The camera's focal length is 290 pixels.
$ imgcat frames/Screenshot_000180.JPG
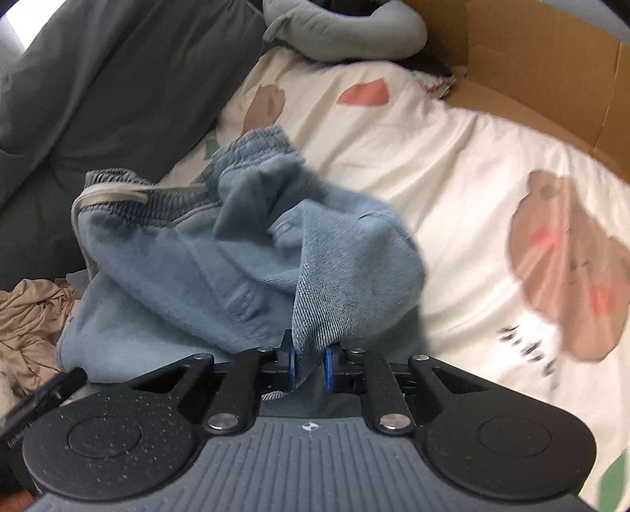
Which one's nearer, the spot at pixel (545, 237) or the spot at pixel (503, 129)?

the spot at pixel (545, 237)

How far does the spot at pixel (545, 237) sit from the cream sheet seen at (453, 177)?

approximately 125 mm

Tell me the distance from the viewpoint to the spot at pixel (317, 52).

approximately 367 mm

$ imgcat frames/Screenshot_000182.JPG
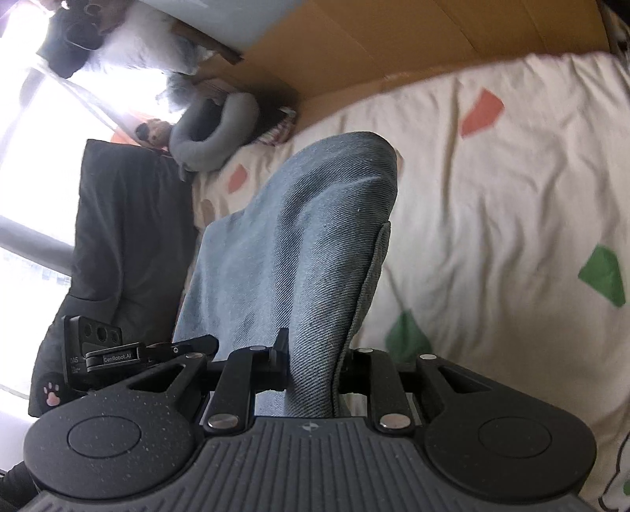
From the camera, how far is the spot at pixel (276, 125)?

approximately 686 mm

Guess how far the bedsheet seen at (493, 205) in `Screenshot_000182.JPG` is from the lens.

approximately 256 mm

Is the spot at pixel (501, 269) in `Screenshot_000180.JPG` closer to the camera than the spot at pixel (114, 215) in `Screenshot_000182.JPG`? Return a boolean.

true

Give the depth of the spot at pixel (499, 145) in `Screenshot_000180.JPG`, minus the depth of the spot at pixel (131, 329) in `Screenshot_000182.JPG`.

-481 mm

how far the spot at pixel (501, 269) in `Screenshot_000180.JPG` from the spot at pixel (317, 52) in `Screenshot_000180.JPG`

approximately 399 mm

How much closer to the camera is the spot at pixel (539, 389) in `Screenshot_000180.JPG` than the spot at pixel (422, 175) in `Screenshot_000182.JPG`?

171 mm

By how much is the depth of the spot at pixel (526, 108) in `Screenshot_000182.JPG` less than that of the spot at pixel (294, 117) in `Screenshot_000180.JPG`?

138 mm

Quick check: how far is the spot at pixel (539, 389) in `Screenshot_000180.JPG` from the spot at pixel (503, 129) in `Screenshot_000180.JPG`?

approximately 337 mm

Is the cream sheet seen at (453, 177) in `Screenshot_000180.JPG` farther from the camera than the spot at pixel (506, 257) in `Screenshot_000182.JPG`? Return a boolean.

true

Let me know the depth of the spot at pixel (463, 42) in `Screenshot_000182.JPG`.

approximately 304 mm

